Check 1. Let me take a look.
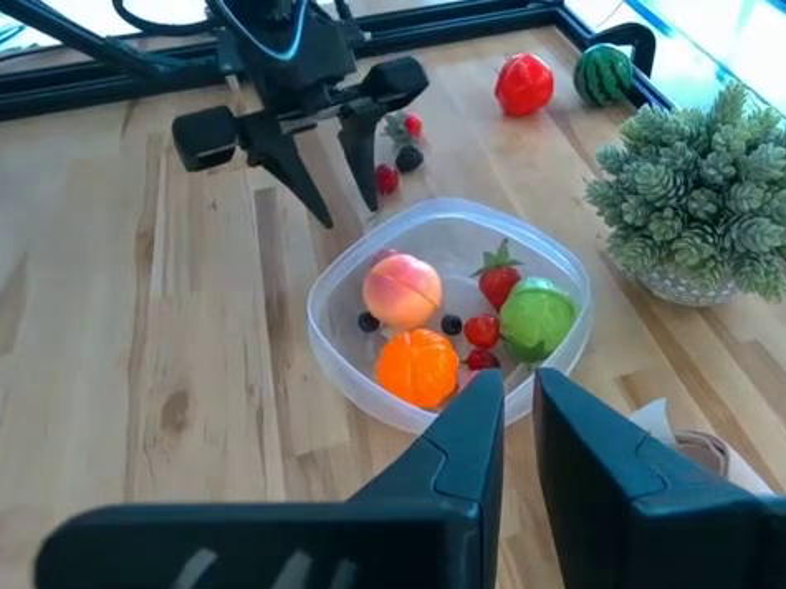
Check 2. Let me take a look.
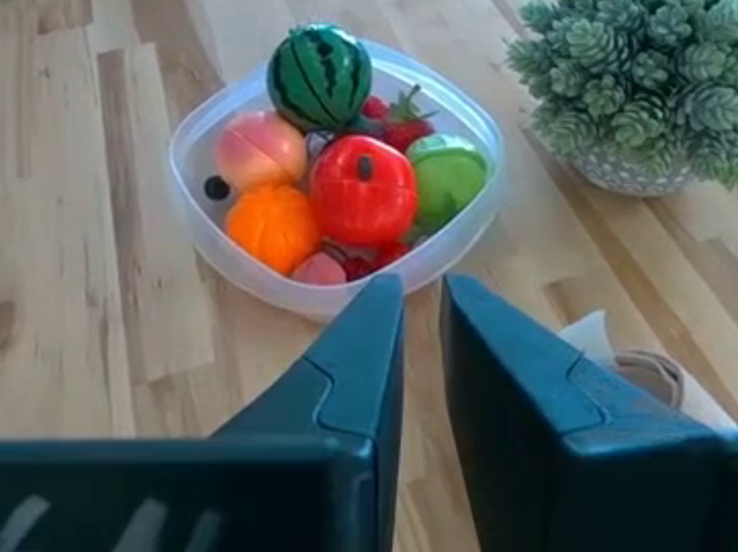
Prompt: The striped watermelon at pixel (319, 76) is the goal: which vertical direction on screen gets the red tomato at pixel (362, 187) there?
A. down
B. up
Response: B. up

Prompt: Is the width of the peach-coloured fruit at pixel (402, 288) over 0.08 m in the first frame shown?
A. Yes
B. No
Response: B. No

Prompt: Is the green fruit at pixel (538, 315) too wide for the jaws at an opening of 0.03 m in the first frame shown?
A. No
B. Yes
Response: B. Yes

